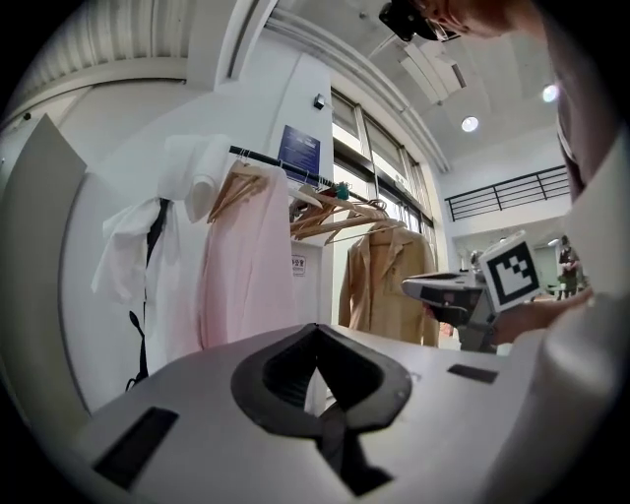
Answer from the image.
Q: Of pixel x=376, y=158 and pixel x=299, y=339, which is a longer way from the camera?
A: Pixel x=376, y=158
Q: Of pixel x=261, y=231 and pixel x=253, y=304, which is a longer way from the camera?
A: Pixel x=261, y=231
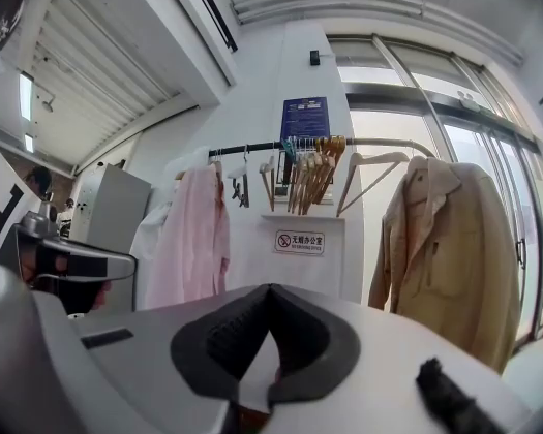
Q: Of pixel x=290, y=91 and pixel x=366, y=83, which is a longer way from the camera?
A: Pixel x=366, y=83
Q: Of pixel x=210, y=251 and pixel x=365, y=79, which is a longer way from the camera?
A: Pixel x=365, y=79
